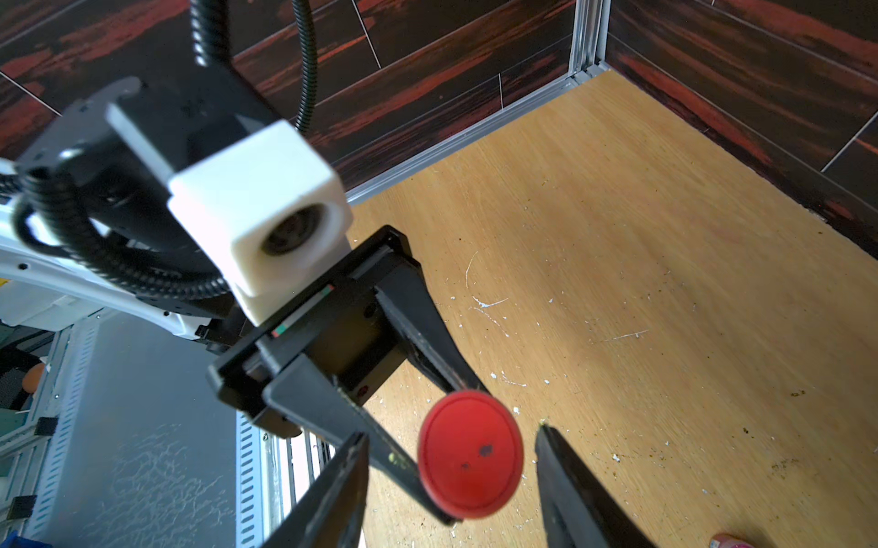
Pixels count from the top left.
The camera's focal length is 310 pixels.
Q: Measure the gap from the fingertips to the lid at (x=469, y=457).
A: 0.8cm
